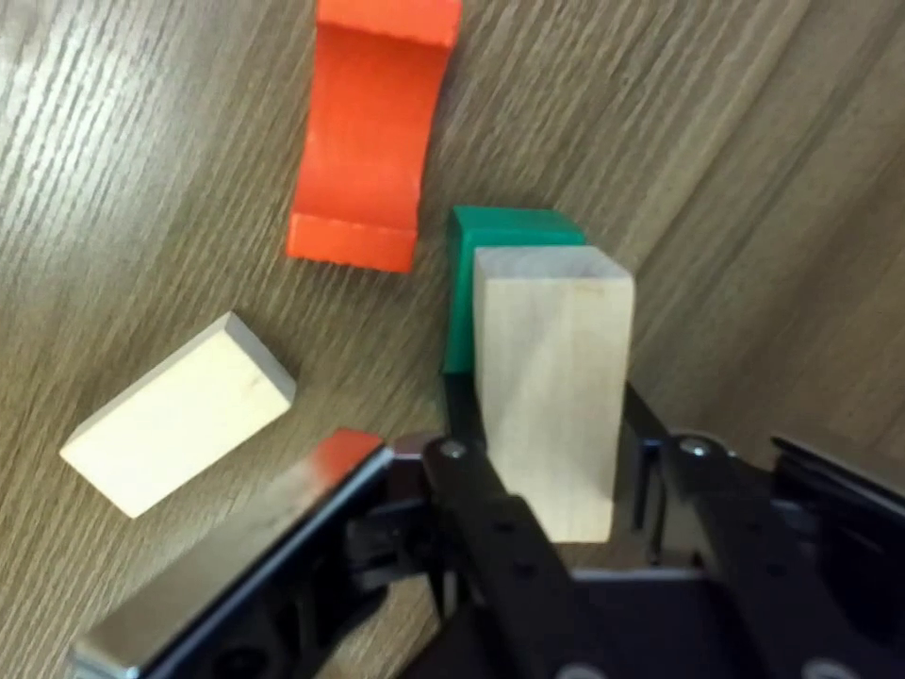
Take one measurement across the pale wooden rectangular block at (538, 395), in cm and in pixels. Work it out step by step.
Real size ≈ 3.1 cm
Opposite edges: (478, 395), (623, 395)
Size in pixels = 623 - 478 = 145 px
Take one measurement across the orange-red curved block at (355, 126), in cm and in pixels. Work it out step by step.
Real size ≈ 3.0 cm
Opposite edges: (307, 121), (430, 136)
Size in pixels = √((430 - 307)² + (136 - 121)²) = 124 px
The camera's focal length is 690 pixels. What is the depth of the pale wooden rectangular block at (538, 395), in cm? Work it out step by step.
Depth = focal length · real size / size in pixels = 690 · 3.1 / 145 = 14.8 cm
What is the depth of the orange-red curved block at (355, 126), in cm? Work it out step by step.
Depth = focal length · real size / size in pixels = 690 · 3.0 / 124 = 16.7 cm
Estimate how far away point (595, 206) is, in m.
0.189
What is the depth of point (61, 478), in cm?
21.1
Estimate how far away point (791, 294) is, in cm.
20.3
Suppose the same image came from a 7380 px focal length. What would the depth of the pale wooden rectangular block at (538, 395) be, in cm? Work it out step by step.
Depth = focal length · real size / size in pixels = 7380 · 3.1 / 145 = 157.8 cm
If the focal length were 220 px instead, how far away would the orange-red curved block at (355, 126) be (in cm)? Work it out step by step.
Depth = focal length · real size / size in pixels = 220 · 3.0 / 124 = 5.3 cm
